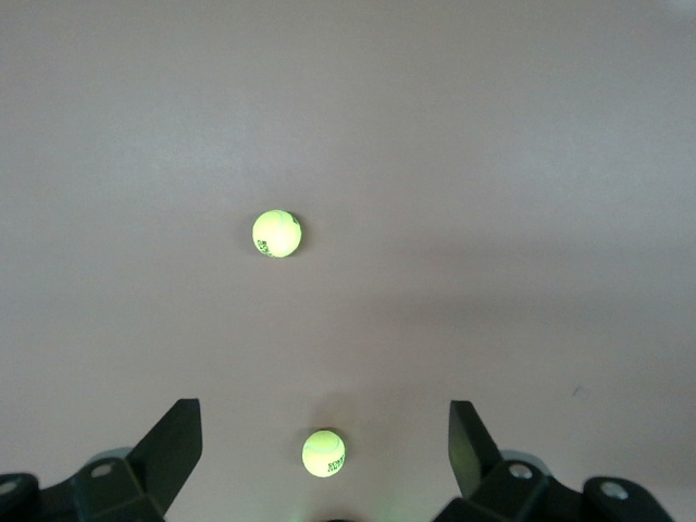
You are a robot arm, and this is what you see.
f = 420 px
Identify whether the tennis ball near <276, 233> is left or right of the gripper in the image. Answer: left
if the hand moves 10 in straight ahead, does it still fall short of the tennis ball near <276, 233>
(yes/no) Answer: yes
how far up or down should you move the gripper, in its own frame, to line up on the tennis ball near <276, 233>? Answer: up 2.8 in
